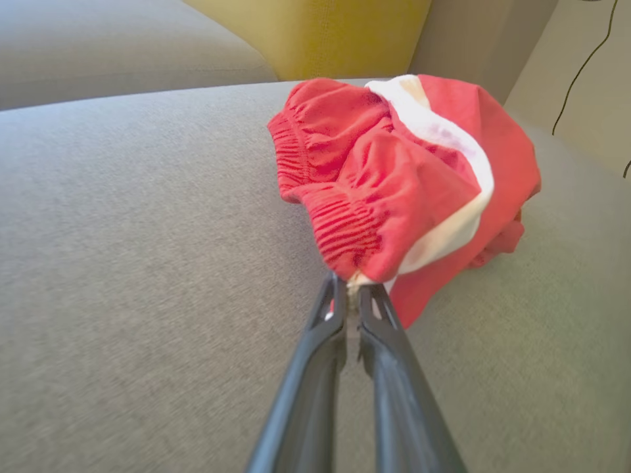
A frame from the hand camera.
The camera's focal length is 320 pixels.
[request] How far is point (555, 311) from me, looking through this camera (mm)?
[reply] ~206 millimeters.
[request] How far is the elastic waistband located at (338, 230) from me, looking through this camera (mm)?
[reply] ~100 millimeters.
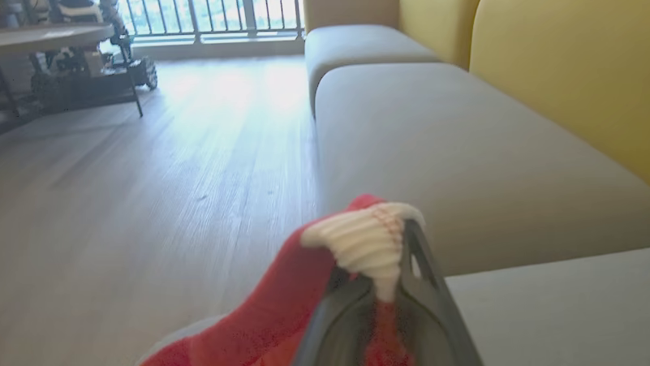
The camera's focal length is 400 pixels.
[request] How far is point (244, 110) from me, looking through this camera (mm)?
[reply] ~2317 millimeters.
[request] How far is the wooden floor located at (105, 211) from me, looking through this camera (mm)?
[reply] ~1429 millimeters.
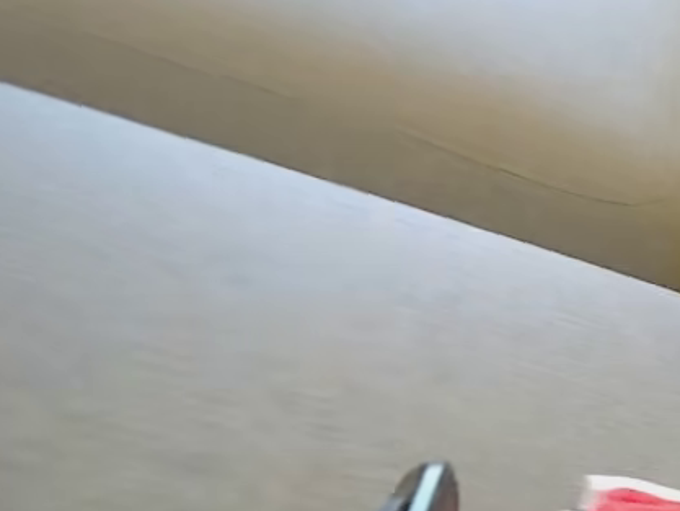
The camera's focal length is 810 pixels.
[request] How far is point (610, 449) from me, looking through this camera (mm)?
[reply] ~278 millimeters.
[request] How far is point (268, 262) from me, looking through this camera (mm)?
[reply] ~365 millimeters.
